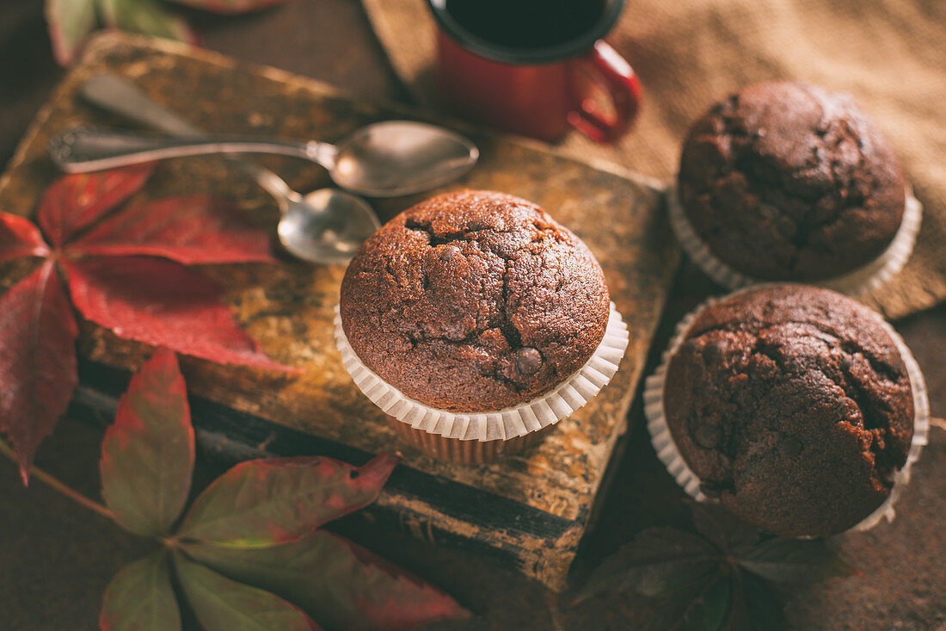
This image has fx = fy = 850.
> Looking at the picture, what's the actual width of the cracked muffin crust located at (473, 302)? Roughly is fine.
6 centimetres
> Can u tell how long the silver spoon located at (344, 162) is
Roughly is fine.
13 centimetres
> the spoon bowl located at (401, 158) vs the spoon handle located at (153, 148), which is bigger irl
the spoon handle
> Could you check which is nearer to the camera, the white paper cupcake liner located at (505, 416) or the silver spoon located at (344, 162)?
the white paper cupcake liner
> Which object has the greater depth, the red autumn leaf located at (334, 582) or the spoon handle located at (153, 148)?
the spoon handle
